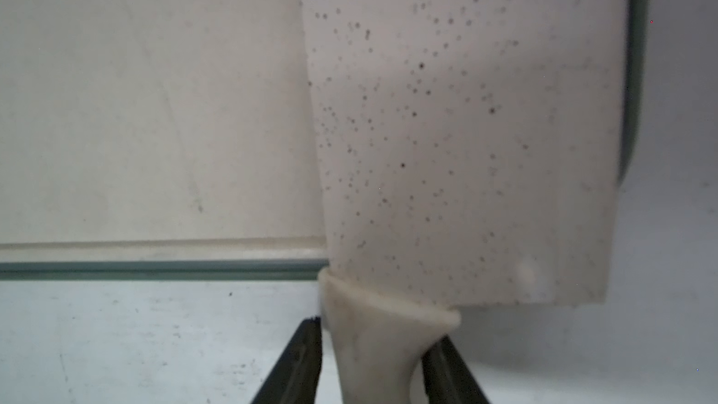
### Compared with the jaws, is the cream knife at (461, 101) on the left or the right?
Right, that's it.

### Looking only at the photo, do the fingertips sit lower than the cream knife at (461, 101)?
Yes.

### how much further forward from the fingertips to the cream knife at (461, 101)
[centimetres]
0.6 centimetres from the fingertips.

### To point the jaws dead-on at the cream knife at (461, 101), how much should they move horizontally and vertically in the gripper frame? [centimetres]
Move 2.2 centimetres to the right and 6.8 centimetres up.

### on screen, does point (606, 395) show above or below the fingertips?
Point (606, 395) appears below the fingertips in the shot.

